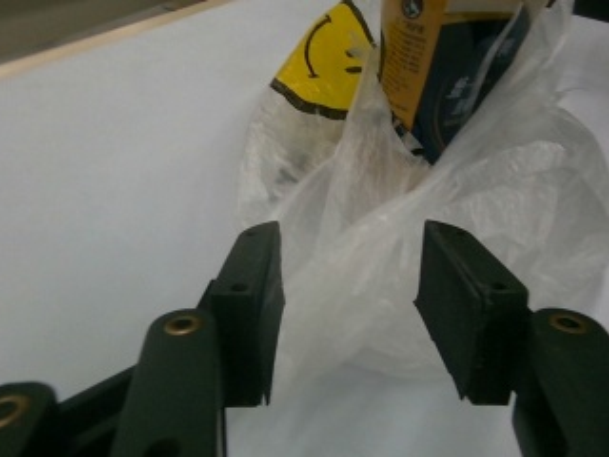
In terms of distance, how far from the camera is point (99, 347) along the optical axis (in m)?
0.186

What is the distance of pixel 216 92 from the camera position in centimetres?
33.7

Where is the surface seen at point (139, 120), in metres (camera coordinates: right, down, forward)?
(-0.121, -0.079, 0.305)

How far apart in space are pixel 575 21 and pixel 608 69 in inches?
4.98

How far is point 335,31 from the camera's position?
0.264 meters

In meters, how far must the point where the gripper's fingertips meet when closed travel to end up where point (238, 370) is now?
0.048

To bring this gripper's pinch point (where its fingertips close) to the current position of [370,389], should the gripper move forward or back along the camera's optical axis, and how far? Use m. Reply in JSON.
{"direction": "forward", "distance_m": 0.065}

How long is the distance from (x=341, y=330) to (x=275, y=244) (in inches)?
4.26

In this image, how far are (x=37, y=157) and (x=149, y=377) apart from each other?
0.270 metres

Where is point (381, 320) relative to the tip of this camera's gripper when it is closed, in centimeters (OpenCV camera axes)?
(2.5, 3.7, 8.4)

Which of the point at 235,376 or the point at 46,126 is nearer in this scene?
the point at 235,376

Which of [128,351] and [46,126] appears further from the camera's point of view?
[46,126]

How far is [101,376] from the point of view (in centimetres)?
17.8

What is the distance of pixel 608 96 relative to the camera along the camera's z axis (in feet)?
1.194

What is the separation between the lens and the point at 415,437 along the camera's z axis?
6.52 inches

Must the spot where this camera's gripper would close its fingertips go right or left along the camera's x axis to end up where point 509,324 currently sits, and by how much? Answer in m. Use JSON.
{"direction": "right", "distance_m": 0.024}

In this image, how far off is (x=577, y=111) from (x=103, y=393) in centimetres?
40.1

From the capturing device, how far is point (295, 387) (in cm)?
17.8

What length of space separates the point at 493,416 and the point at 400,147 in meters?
0.134

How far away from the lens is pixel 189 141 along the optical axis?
291 millimetres

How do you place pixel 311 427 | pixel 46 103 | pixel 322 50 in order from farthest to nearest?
pixel 46 103
pixel 322 50
pixel 311 427

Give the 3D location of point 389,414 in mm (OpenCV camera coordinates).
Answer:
(35, 78, 171)

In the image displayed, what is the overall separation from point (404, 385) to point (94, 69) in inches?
13.72

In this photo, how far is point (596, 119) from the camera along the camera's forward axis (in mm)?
336

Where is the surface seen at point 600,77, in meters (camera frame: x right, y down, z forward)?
(0.285, -0.146, 0.389)

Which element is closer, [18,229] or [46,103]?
[18,229]

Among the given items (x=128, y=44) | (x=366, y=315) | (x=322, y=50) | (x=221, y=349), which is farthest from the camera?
(x=128, y=44)
